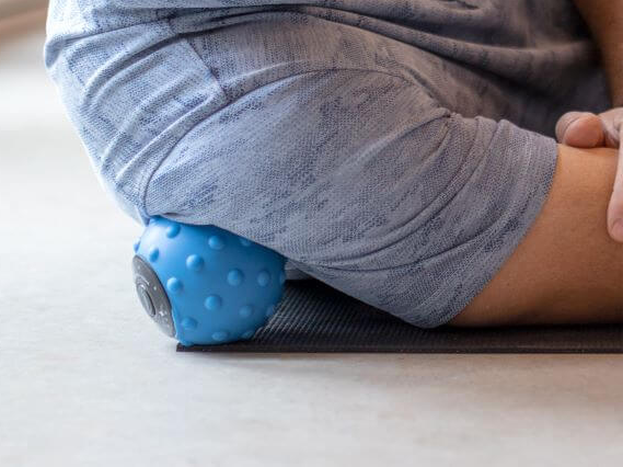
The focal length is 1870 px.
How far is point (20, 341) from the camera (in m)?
1.51
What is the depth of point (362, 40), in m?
1.44
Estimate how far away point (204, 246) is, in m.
1.42
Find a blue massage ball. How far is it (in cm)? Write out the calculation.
Location: (206, 282)
Endpoints: (134, 259), (277, 305)
Size in pixels = sqrt((277 - 134)**2 + (305 - 259)**2) = 150 px
Actual size ~ 11.5 cm
Depth = focal length * actual size / size in pixels = 1870 * 11.5 / 150 = 143.4 cm
